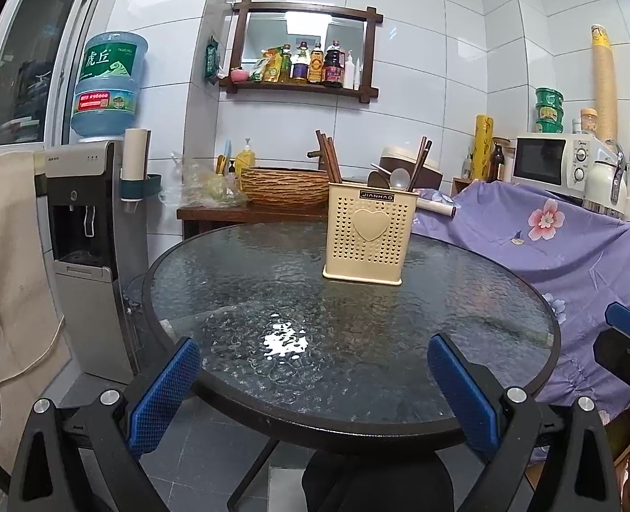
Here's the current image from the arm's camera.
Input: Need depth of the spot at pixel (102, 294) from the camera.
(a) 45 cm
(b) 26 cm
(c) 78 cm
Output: (c) 78 cm
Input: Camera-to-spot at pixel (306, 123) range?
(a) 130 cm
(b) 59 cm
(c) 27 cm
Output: (a) 130 cm
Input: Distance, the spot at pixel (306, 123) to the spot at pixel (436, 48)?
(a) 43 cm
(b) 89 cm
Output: (b) 89 cm
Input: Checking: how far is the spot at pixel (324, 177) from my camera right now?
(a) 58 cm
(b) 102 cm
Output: (b) 102 cm
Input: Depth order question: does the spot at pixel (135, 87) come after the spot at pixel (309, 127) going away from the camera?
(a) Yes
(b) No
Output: (b) No
